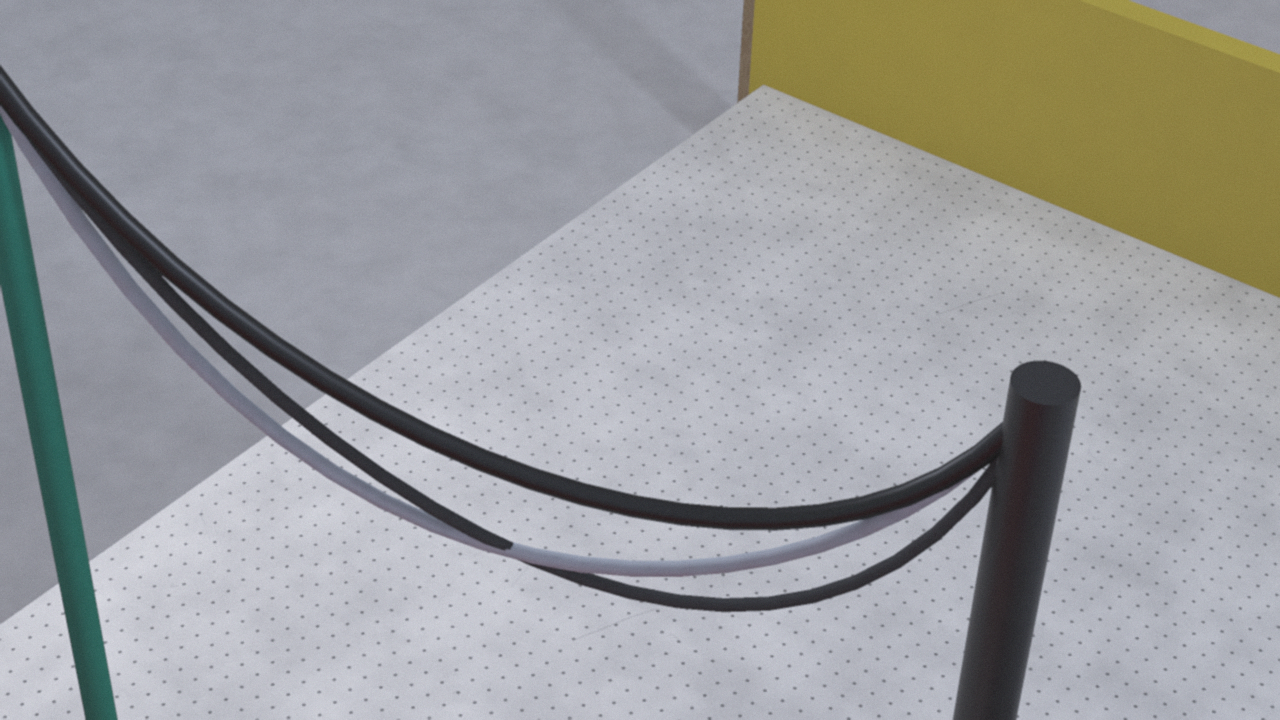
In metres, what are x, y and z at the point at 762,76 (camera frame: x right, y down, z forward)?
(0.086, -0.199, 1.545)

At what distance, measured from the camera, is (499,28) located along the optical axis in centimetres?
290.5

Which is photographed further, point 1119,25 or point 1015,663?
point 1119,25

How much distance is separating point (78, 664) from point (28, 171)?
1.81 metres

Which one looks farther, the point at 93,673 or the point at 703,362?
the point at 703,362

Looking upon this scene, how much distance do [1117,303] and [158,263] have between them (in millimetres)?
748

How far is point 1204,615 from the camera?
1.15 metres

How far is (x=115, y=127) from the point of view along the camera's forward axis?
2696 millimetres

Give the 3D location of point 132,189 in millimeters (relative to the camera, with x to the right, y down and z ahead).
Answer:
(-599, -201, 2593)

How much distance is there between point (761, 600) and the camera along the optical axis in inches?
32.69

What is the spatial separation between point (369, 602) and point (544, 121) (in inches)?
64.80

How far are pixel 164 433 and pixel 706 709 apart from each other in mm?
1279

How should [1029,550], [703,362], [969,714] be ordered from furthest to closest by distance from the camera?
[703,362], [969,714], [1029,550]

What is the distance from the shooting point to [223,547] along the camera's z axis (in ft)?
3.84

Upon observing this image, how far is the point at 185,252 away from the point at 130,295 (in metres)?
1.75

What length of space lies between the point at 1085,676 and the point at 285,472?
1.462 feet

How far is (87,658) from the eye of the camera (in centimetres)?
90.7

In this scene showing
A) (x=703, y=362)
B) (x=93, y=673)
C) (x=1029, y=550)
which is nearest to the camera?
(x=1029, y=550)

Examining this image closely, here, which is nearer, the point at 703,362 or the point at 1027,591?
the point at 1027,591

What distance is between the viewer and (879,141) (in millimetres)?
1495

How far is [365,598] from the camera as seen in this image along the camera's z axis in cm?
114.2

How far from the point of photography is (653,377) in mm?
1290

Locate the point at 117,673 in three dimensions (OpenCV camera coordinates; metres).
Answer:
(-0.261, 0.157, 1.097)
